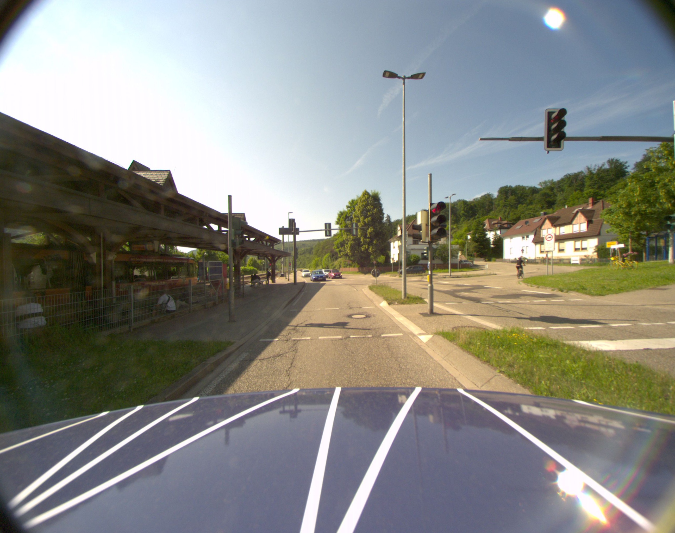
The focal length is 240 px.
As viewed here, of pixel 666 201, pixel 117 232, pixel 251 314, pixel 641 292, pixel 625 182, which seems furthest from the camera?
pixel 625 182

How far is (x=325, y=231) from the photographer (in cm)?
2400

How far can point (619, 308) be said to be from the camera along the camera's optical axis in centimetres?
846

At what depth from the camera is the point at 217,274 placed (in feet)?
35.0

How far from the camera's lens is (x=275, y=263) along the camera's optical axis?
27.1 metres

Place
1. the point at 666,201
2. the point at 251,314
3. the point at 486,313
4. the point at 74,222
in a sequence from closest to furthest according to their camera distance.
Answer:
the point at 74,222
the point at 486,313
the point at 251,314
the point at 666,201

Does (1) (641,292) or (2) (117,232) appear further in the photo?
(1) (641,292)

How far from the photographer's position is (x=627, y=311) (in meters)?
7.99

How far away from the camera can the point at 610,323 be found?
6.59 m

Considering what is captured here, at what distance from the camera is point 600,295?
1043 centimetres

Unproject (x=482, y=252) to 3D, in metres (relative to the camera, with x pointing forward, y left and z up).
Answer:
(69.66, -42.23, 4.97)

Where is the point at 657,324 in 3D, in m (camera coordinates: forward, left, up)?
(6.12, -8.24, -1.44)

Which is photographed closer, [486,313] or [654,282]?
[486,313]

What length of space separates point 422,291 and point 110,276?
51.0 ft

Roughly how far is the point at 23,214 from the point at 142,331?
3.91 m

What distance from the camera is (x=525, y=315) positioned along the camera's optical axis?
775 centimetres

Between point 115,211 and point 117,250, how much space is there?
8.57 feet

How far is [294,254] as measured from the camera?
23299 millimetres

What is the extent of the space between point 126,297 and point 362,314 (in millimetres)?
6976

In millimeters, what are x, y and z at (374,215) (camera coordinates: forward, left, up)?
(47791, -7109, 10850)

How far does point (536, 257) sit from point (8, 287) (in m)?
66.8

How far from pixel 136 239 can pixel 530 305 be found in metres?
15.3
